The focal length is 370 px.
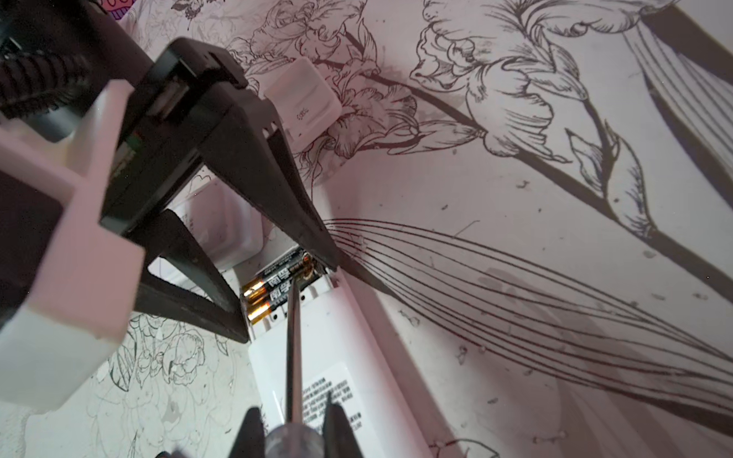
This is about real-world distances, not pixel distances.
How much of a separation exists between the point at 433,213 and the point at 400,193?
0.019 metres

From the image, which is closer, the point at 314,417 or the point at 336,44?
the point at 314,417

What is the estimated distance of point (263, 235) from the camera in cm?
20.6

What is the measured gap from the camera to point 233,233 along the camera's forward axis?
195 mm

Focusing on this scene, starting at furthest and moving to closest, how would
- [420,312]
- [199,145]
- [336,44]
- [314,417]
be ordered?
[336,44], [420,312], [314,417], [199,145]

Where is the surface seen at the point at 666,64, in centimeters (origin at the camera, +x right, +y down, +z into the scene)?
(11.0, -5.8, 16.5)

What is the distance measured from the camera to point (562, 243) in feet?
0.509

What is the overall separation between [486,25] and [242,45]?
0.183 m

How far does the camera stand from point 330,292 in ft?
0.537

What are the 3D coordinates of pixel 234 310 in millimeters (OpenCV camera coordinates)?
(-68, 39, 185)

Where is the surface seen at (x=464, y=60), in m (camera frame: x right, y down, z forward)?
(0.047, -0.080, 0.200)

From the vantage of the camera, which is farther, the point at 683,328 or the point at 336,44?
the point at 336,44

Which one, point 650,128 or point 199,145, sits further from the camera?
point 650,128

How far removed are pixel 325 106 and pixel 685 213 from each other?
15.7cm

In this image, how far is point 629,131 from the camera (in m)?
0.161

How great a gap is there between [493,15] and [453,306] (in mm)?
140

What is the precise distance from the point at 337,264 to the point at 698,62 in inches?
5.98

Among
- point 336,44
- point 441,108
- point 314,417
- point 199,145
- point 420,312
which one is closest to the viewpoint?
point 199,145

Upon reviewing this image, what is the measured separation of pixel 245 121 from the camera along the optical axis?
0.405 ft

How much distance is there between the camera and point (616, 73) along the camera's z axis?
6.71 inches

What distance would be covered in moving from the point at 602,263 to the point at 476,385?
0.193 ft

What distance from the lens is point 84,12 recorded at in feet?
0.397

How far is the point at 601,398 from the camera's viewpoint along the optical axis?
0.445ft
